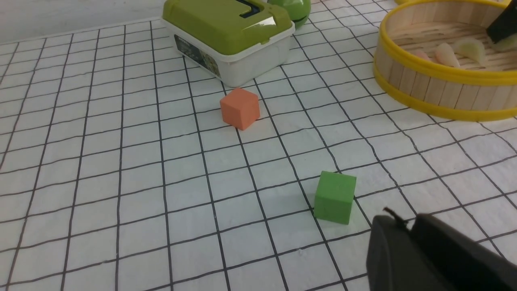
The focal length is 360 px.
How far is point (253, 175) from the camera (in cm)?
41.0
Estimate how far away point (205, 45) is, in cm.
51.2
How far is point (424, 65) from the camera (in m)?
0.436
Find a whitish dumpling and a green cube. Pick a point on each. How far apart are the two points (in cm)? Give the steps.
Whitish dumpling: at (469, 47), depth ~ 49.5 cm
Green cube: at (336, 184), depth ~ 34.8 cm
Difference in the image plane ~ 27.1 cm
Depth difference = 49.5 - 34.8 = 14.7 cm
Total distance = sqrt(difference in the image plane**2 + depth difference**2) = sqrt(27.1**2 + 14.7**2) = 30.8 cm
